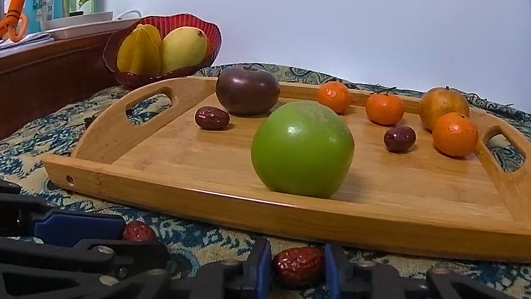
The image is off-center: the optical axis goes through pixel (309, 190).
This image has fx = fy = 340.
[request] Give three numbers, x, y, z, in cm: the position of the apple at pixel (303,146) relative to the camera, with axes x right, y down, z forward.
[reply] (0.2, -0.9, 17.8)
